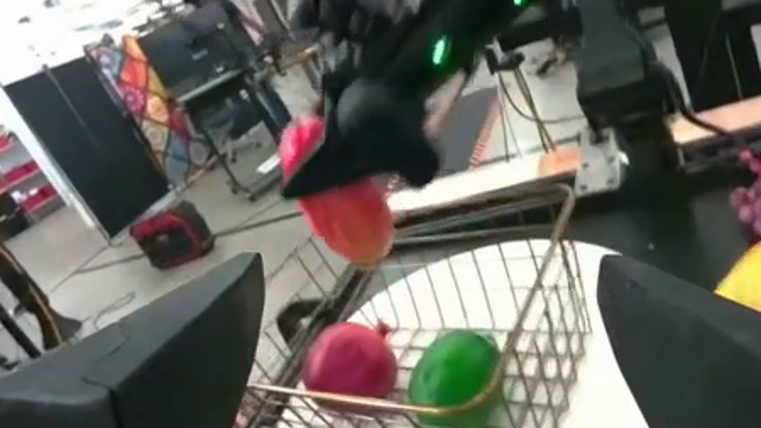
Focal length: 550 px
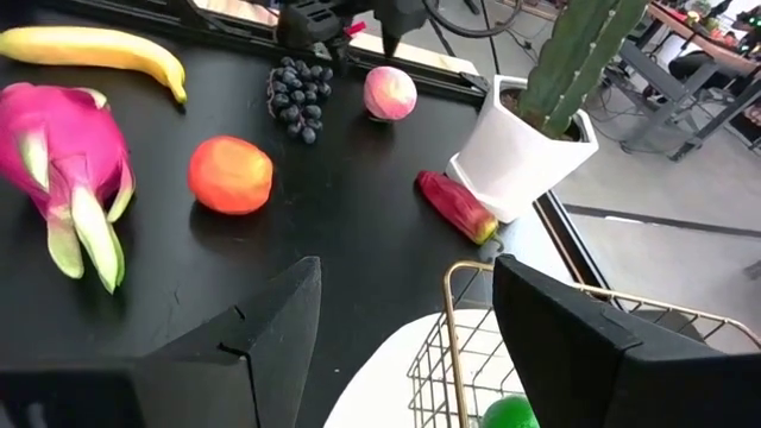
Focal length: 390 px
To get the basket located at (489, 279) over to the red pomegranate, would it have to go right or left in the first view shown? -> left
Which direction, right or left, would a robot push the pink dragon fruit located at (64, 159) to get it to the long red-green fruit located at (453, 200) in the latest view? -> right
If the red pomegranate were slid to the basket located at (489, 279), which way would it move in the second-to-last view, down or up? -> up
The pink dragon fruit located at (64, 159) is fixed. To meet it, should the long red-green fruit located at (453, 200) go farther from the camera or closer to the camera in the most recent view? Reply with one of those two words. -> closer
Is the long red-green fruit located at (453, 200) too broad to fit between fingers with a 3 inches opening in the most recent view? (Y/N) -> N
